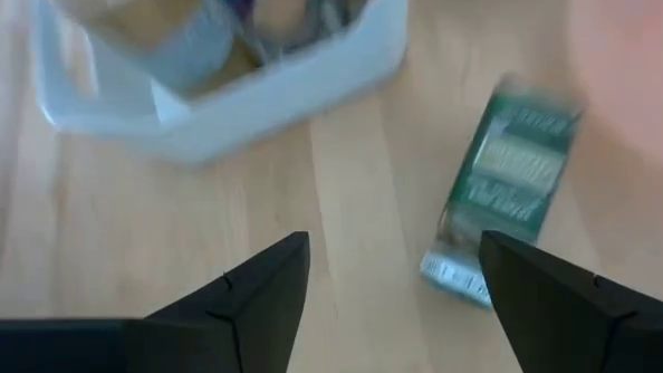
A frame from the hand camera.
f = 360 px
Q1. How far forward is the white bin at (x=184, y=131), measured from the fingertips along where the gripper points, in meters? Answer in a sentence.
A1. The forward distance from the fingertips along the gripper's axis to the white bin at (x=184, y=131) is 0.099 m.

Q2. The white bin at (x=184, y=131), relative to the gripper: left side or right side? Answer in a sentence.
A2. The lateral correction needed for the white bin at (x=184, y=131) is to the left.

